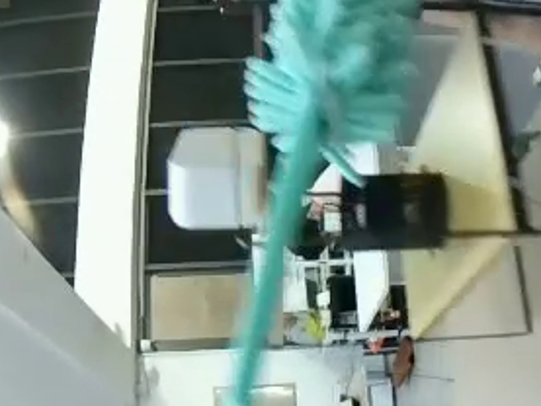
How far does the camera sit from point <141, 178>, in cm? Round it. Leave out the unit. 634
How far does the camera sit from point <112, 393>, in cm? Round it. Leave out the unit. 538
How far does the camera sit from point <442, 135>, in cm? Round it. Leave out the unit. 67
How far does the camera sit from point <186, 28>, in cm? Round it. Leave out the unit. 693
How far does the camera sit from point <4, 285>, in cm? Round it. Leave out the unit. 358
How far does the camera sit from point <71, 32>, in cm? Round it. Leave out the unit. 658
